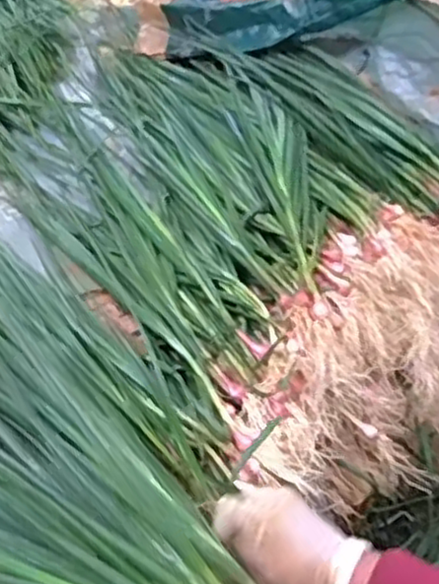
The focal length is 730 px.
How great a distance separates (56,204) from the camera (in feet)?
2.864

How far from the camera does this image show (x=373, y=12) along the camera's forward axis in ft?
3.199

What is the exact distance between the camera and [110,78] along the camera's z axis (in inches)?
39.31

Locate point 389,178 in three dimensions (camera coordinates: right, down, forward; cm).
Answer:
(21.4, -14.4, 94.3)

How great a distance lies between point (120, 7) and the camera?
1112mm

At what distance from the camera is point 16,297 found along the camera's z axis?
711mm

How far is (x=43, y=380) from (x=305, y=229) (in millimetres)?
351

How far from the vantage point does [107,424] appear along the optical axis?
593mm

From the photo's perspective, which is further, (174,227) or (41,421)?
(174,227)

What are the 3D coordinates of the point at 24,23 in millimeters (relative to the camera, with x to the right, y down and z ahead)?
(-264, -363, 973)

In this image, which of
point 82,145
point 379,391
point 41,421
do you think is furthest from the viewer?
point 82,145

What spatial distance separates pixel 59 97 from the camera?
954 millimetres

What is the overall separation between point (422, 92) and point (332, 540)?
0.653 meters

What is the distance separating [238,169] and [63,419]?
394 mm

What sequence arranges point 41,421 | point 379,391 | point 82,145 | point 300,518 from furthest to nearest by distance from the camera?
1. point 82,145
2. point 379,391
3. point 41,421
4. point 300,518

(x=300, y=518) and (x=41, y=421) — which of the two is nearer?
(x=300, y=518)

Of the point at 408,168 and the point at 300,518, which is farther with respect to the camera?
the point at 408,168

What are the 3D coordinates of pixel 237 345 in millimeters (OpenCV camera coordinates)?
(17, 55, 753)

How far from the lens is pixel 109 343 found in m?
0.702

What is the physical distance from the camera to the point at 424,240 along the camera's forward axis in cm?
82.8

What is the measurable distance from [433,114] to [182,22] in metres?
0.374

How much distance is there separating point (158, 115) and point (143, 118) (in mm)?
21

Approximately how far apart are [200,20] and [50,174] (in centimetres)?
32.7
